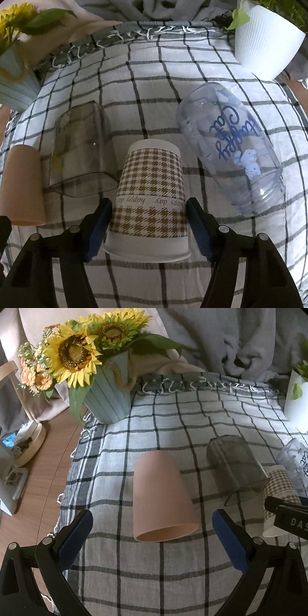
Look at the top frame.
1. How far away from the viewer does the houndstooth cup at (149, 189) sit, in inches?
3.9 in
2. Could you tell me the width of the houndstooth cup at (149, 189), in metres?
0.053 m
